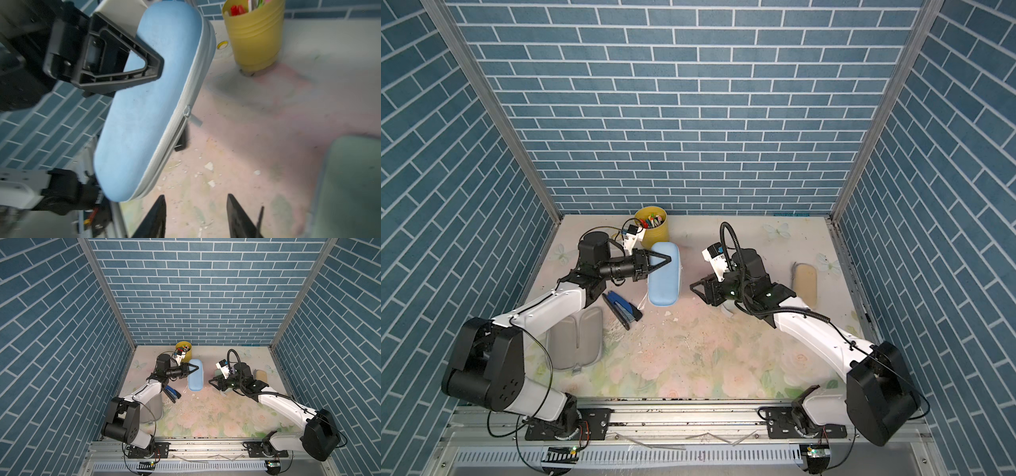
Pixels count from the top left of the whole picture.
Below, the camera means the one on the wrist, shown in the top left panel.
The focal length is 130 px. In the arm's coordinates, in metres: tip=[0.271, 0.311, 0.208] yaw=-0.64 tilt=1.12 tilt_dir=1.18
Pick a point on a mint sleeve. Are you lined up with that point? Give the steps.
Mint sleeve: at (350, 185)
Going straight down, the gripper lands at: (243, 213)
Offset right in the picture ~ 0.149 m
Offset up in the picture ~ 0.026 m
Picture right, in the arm's axes = (cos(yaw), sin(yaw)) = (cos(-0.64), sin(-0.64)) = (0.802, -0.597)
Picture up, in the arm's axes = (-sin(yaw), cos(yaw)) = (0.597, 0.802)
Move = offset right * picture right + offset up * picture up = 0.149 * (0.802, -0.597) + 0.026 * (0.597, 0.802) = (0.135, -0.068) m
New position = tip + move = (0.271, 0.311) + (0.135, -0.068) = (0.406, 0.243) m
Distance to move = sqrt(0.135**2 + (-0.068)**2) = 0.151 m
Lined up (within 0.02 m)? 0.151 >= 0.02, so no
